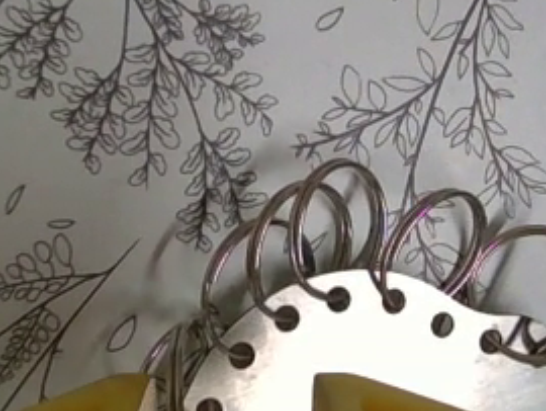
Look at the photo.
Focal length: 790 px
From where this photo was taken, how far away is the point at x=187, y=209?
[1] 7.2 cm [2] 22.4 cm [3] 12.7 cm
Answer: 3
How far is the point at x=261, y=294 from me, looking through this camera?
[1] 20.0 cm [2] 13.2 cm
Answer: 2
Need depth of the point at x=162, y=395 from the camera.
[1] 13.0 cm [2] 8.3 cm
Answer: 1
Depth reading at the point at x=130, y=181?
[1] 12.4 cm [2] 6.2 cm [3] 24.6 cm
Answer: 1
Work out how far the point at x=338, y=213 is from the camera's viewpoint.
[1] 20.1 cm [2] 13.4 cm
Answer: 2
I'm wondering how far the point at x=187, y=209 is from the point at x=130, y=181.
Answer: 1.0 cm.
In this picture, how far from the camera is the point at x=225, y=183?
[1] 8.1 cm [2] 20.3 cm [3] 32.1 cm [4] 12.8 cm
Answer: 4
